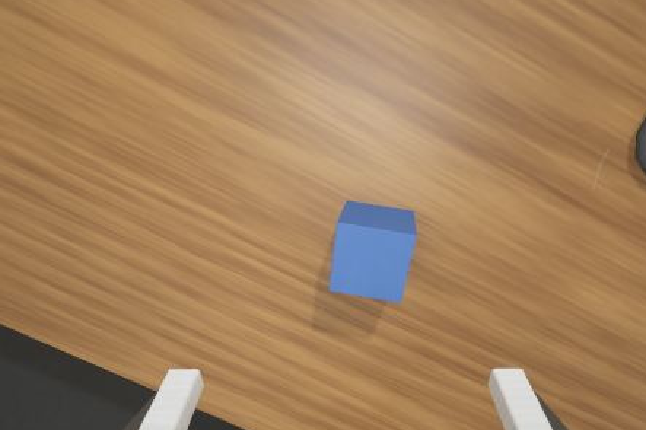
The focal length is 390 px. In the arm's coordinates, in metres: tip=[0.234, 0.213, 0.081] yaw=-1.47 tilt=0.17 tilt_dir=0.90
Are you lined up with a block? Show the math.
Block: at (372, 251)
Spot straight below the gripper: (365, 267)
Error right in the image ≈ 0.004 m
Error up in the image ≈ 0.008 m
Image right, in the arm's axes = (cos(yaw), sin(yaw)) = (cos(-1.47), sin(-1.47)) = (0.101, -0.995)
Image up, in the arm's axes = (-sin(yaw), cos(yaw)) = (0.995, 0.101)
Move = error right * image right + error up * image up = 0.004 * (0.101, -0.995) + 0.008 * (0.995, 0.101) = (0.008, -0.003) m
New position = tip + move = (0.234, 0.213) + (0.008, -0.003) = (0.242, 0.210) m
Distance to move = sqrt(0.008^2 + (-0.003)^2) = 0.009 m
Lined up (within 0.02 m)? 0.009 < 0.02, so yes
